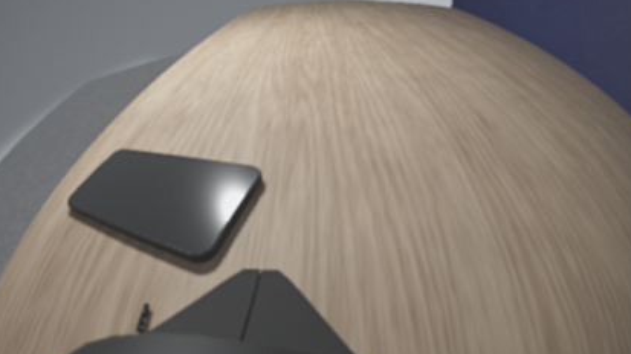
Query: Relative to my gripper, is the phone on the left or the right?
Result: Left.
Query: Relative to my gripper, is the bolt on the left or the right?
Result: Left.
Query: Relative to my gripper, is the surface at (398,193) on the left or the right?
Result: Right.
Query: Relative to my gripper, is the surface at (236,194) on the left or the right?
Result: Left.
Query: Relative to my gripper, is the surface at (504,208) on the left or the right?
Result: Right.
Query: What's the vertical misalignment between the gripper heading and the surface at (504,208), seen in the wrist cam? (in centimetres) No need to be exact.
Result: 3 cm up.
